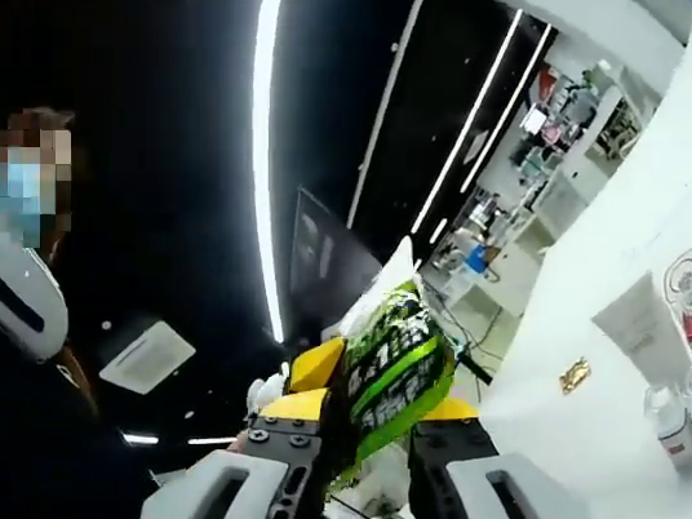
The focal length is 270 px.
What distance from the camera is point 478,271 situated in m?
2.949

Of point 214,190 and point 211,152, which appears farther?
point 214,190

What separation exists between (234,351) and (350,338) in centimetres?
408.6

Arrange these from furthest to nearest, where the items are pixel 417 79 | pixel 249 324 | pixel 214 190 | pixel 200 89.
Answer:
pixel 249 324 > pixel 417 79 > pixel 214 190 > pixel 200 89

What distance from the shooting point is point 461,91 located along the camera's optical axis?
3.527m

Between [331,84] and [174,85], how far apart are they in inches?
53.97

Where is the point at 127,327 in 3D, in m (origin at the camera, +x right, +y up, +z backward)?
(-2.035, -0.606, -1.863)

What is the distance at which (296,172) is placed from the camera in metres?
2.585

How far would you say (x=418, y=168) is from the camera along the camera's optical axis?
4.345m

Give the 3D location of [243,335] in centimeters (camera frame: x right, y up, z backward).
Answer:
(-147.0, -106.7, -359.6)

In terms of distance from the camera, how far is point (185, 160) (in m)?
1.657

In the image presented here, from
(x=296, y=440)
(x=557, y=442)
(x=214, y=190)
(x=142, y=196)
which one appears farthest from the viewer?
(x=214, y=190)

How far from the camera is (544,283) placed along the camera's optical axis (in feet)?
2.616

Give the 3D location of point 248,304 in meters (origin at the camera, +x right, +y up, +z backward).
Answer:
(-1.240, -0.559, -3.282)

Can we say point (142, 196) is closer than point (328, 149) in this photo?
Yes

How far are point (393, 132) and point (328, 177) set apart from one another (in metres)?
1.120

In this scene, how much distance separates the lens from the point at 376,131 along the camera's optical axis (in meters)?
2.935

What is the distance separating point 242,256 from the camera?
2.726 metres

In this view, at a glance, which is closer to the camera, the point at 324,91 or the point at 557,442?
the point at 557,442

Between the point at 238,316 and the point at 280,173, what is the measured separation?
1924 millimetres

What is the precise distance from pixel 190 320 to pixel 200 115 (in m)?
2.162

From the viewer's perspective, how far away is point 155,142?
4.562ft

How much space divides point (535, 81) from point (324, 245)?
613.6 cm
